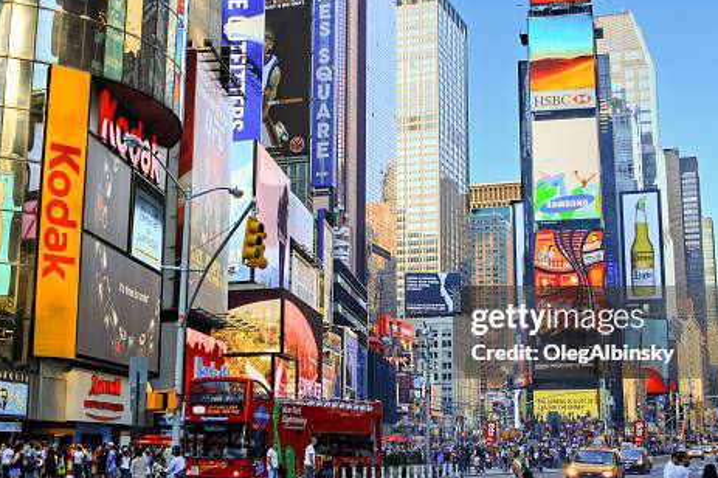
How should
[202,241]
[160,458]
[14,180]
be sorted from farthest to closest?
[202,241] → [14,180] → [160,458]

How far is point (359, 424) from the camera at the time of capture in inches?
1612

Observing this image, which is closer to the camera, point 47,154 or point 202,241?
point 47,154

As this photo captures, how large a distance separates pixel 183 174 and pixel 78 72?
17.6m

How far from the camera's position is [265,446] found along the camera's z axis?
1303 inches

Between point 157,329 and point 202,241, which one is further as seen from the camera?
point 202,241

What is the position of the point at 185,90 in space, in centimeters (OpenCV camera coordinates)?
(-1147, -978, 6417)

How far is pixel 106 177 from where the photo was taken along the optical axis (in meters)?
48.4

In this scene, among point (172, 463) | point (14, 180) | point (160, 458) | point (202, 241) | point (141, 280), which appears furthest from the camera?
point (202, 241)

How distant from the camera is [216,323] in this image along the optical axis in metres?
68.7

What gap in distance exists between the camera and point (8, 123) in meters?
43.9

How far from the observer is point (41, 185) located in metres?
43.9

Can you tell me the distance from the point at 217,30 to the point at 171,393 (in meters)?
57.0

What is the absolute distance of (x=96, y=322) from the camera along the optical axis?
46.5 metres

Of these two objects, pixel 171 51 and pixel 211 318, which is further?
pixel 211 318

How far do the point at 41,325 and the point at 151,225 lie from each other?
12905 mm

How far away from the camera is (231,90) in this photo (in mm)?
76573

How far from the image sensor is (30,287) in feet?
141

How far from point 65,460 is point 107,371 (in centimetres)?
626

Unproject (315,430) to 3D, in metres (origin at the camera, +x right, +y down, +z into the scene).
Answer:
(-1.62, 7.17, 36.52)

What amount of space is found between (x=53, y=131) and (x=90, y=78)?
11.3ft

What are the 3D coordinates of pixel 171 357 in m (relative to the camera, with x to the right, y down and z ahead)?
(-11.71, 7.40, 60.89)

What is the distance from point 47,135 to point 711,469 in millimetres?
34402
